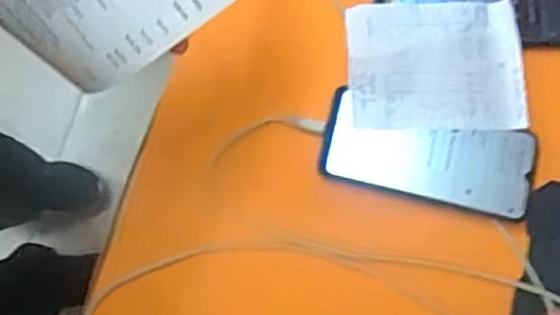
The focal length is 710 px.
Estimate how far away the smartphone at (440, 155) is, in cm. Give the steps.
Edge pixels: (323, 131), (532, 180)
True size across the view ≈ 16.8 cm
Size in pixels = √((532 − 323)² + (180 − 131)²) = 215 px
Depth = focal length × true size ÷ size in pixels = 710 × 16.8 ÷ 215 = 55.5 cm
